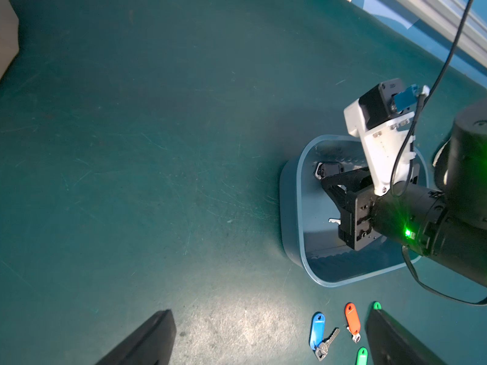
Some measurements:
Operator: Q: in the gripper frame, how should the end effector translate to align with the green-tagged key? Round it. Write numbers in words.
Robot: Right six inches, down eleven inches
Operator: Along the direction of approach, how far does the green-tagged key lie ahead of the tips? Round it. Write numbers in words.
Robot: Five inches
